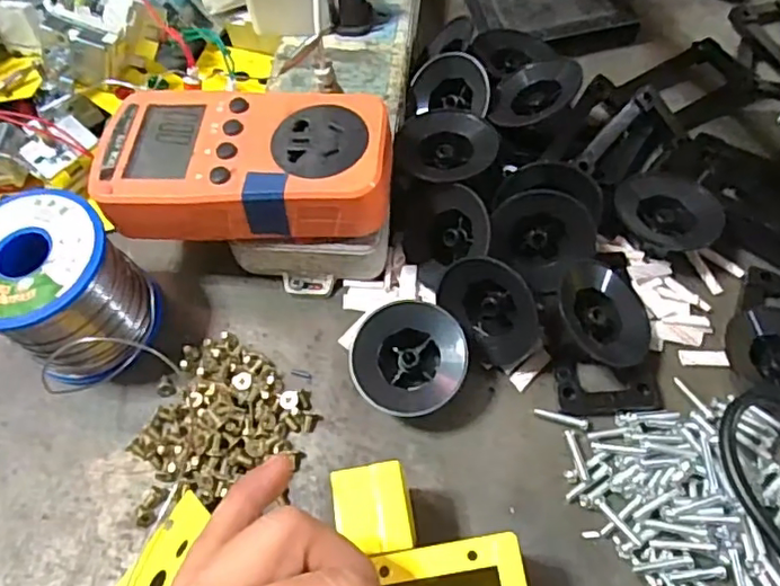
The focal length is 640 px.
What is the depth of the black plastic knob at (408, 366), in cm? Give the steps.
Edge pixels: (348, 358), (469, 358)
Real size ≈ 5.3 cm
Size in pixels = 469 − 348 = 121 px
Distance from the camera = focal length × real size ÷ size in pixels = 640 × 5.3 ÷ 121 = 28.0 cm
